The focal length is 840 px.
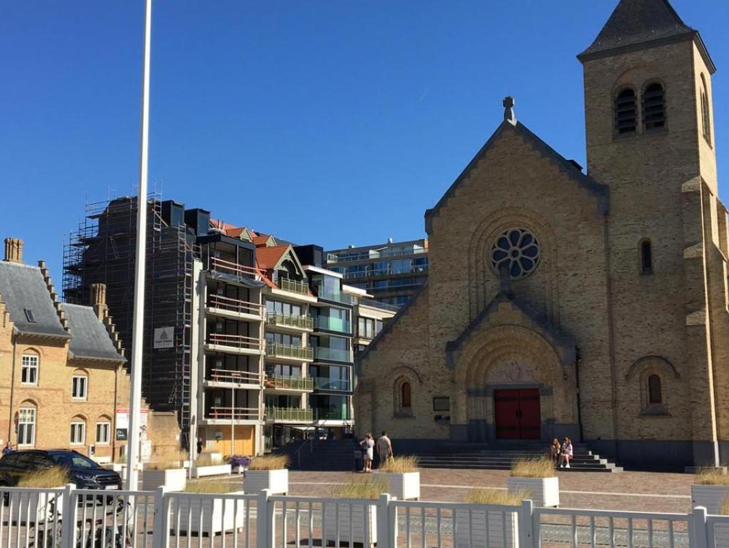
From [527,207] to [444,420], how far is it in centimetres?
1041

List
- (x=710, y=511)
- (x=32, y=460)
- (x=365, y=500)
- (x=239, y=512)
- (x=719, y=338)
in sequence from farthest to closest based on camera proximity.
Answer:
(x=719, y=338), (x=32, y=460), (x=710, y=511), (x=239, y=512), (x=365, y=500)

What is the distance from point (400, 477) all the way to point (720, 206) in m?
25.5

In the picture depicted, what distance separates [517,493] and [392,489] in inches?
236

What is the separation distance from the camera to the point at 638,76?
1492 inches

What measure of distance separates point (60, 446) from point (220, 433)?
13334mm

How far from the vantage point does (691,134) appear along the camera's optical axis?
118 ft

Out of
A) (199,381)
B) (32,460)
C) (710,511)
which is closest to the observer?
(710,511)

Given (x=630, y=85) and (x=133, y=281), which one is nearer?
(x=630, y=85)

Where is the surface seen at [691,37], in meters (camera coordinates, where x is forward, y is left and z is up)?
(36.74, -14.02, 10.11)

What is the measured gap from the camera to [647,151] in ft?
121

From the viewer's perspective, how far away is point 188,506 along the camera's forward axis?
8.95 meters

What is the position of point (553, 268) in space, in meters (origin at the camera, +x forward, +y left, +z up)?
(37.61, -8.37, 0.23)

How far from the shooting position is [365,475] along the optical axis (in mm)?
28572

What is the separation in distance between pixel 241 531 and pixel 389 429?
27555 mm

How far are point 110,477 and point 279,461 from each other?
4.99 m

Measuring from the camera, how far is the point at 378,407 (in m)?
40.5

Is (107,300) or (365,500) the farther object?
(107,300)

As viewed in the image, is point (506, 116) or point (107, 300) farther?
point (107, 300)

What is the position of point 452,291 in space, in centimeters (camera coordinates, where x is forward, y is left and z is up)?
(3973, -414, -82)

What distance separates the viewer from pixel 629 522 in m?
6.87

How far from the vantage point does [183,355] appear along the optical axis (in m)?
51.9

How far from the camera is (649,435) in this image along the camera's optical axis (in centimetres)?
3432
